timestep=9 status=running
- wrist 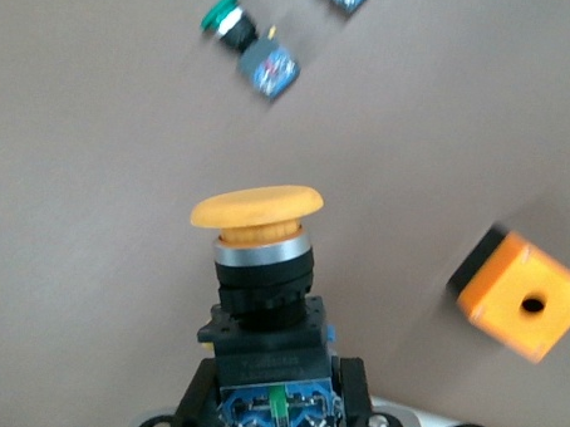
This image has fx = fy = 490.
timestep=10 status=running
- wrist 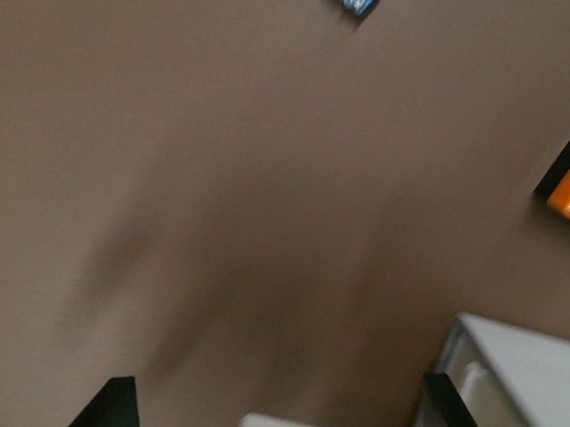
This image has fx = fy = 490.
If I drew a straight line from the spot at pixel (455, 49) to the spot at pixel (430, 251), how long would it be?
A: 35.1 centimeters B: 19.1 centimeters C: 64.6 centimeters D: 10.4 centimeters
B
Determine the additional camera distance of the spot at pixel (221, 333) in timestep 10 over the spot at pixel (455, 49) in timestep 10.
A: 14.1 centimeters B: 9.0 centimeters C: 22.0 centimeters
B
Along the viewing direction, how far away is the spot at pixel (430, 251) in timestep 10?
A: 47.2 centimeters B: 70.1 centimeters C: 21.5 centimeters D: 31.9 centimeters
A
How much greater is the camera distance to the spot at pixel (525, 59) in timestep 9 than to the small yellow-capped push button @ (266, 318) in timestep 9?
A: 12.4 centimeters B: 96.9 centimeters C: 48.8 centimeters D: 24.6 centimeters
D
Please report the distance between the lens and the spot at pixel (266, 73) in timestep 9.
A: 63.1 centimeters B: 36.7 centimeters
B
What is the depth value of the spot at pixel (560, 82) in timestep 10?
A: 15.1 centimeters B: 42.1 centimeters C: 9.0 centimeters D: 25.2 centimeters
B
